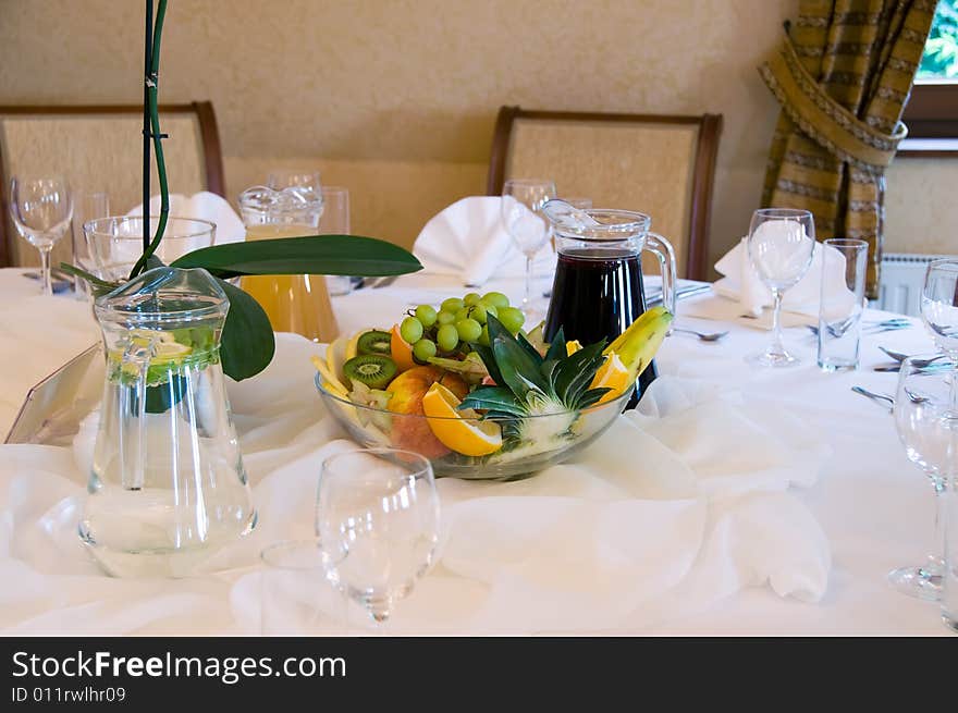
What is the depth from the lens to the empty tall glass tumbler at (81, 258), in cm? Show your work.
Edge pixels: (92, 191), (84, 296)
True span parallel to the image plane ~ 16.6 cm
Apparent span = sqrt((92 - 84)**2 + (296 - 191)**2) = 105 px
Focal length ~ 1090 px
Distance from the camera = focal length * true span / apparent span = 1090 * 16.6 / 105 = 172.3 cm
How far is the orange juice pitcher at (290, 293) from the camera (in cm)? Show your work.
Edge pixels: (297, 186), (316, 342)
True span parallel to the image plane ~ 19.8 cm
Apparent span = sqrt((316 - 297)**2 + (342 - 186)**2) = 157 px
Distance from the camera = focal length * true span / apparent span = 1090 * 19.8 / 157 = 137.5 cm
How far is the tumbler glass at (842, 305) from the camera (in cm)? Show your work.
Edge pixels: (845, 238), (838, 370)
True span parallel to the image plane ~ 17.1 cm
Apparent span = sqrt((845 - 838)**2 + (370 - 238)**2) = 132 px
Distance from the camera = focal length * true span / apparent span = 1090 * 17.1 / 132 = 141.2 cm
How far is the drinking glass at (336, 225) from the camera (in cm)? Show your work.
Edge pixels: (332, 187), (339, 296)
True span parallel to the image plane ~ 19.4 cm
Apparent span = sqrt((339 - 332)**2 + (296 - 187)**2) = 109 px
Distance from the camera = focal length * true span / apparent span = 1090 * 19.4 / 109 = 194.0 cm
